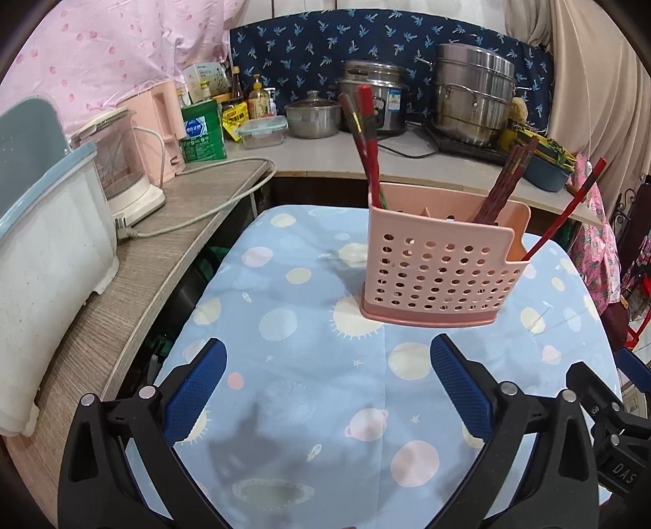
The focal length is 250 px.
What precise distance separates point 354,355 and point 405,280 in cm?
9.7

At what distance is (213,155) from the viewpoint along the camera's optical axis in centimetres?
57.7

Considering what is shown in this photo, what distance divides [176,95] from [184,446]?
23.96 inches

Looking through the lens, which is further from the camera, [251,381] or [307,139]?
[307,139]

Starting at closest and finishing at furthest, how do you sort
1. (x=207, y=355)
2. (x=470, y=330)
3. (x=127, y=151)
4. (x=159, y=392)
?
(x=159, y=392) < (x=207, y=355) < (x=470, y=330) < (x=127, y=151)

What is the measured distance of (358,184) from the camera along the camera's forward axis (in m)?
0.595

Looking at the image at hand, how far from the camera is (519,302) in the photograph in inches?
11.22

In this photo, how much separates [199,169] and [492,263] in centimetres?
60.3

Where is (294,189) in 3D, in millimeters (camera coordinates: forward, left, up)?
(647, 86, 198)

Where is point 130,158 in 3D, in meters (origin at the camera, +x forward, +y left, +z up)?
(0.396, 0.439, 0.236)

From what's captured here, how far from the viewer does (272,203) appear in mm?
707

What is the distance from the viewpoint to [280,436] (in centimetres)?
19.3

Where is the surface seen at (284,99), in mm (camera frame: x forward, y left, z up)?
(952, 191, 752)

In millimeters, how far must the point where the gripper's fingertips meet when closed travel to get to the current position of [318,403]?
135

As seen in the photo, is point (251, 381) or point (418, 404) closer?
point (418, 404)

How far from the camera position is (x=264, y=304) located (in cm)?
31.2

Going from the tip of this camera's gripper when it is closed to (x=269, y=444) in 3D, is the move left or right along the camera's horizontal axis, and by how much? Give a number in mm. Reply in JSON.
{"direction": "left", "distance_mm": 53}

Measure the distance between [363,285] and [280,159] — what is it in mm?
428

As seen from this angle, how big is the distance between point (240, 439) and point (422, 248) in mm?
250

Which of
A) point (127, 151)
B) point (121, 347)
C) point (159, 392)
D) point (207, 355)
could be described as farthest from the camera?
point (127, 151)

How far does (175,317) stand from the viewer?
44.9cm

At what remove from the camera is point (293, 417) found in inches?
8.19

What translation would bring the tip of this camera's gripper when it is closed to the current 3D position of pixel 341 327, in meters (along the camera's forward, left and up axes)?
(0.152, -0.018, -0.039)

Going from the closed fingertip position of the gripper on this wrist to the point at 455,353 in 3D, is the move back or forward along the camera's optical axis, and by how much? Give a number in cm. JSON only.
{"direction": "back", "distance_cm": 4.4}

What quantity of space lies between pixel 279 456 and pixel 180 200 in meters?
0.447

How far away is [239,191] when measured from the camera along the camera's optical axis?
414mm
